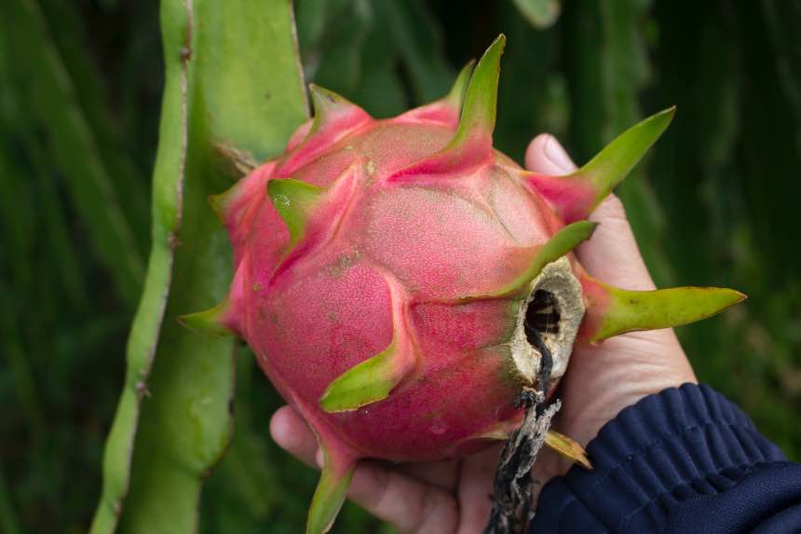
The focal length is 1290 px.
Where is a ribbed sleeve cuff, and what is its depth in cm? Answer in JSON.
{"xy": [656, 464], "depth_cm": 48.2}
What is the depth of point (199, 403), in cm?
50.3
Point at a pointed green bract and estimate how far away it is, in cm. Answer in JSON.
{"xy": [652, 308], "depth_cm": 41.5}
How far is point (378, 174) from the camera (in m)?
0.422
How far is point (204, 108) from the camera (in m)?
0.494
